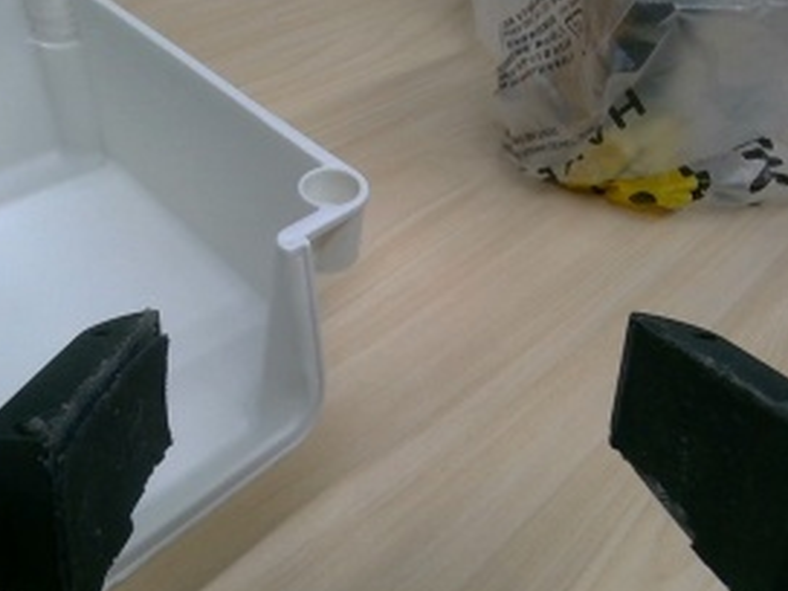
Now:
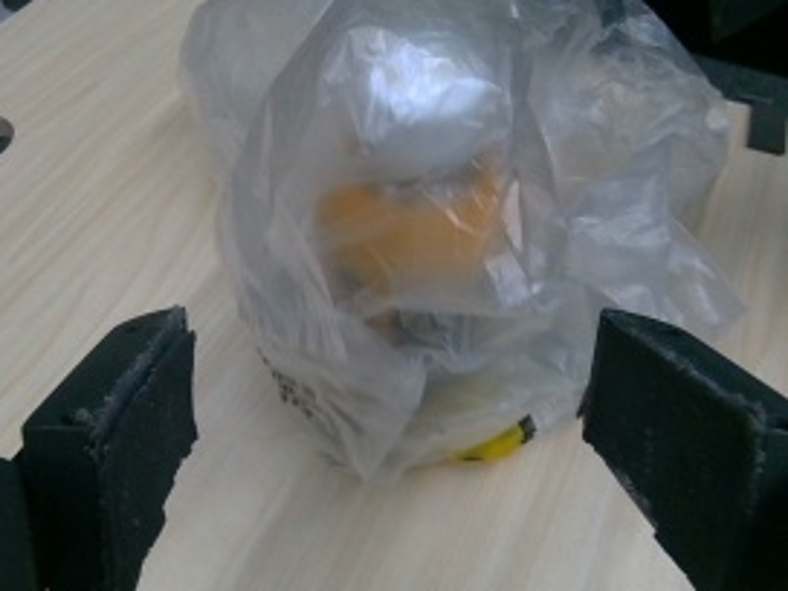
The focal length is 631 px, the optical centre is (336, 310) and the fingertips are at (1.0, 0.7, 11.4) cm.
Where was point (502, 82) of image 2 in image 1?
out of view
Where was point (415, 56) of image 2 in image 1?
out of view
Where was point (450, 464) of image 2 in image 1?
[619, 201]
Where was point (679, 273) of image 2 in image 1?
out of view
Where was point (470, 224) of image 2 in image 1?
out of view
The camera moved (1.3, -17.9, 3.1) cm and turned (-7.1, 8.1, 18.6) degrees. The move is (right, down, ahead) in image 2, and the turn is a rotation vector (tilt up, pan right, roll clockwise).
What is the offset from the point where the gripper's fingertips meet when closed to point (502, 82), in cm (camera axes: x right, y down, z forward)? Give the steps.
Same point in image 1: out of view, so can't triangulate
Estimated depth: about 15.5 cm
Right of the camera = (x - centre x) * depth / focal length = (502 - 336) * 15.5 / 631 = 4.1 cm
Down from the camera = (y - centre y) * depth / focal length = (82 - 310) * 15.5 / 631 = -5.6 cm
From the fingertips = (right, down, depth) - fingertips = (4.1, -5.6, 15.5) - (1.0, 0.7, 11.4) = (3.1, -6.3, 4.1) cm
Between the fingers? no
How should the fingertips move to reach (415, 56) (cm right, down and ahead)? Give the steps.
Same point in image 1: out of view, so can't triangulate
Estimated depth: about 15.2 cm
Right of the camera = (x - centre x) * depth / focal length = (415 - 336) * 15.2 / 631 = 1.9 cm
Down from the camera = (y - centre y) * depth / focal length = (56 - 310) * 15.2 / 631 = -6.1 cm
From the fingertips = (right, down, depth) - fingertips = (1.9, -6.1, 15.2) - (1.0, 0.7, 11.4) = (0.9, -6.8, 3.8) cm
Between the fingers? no
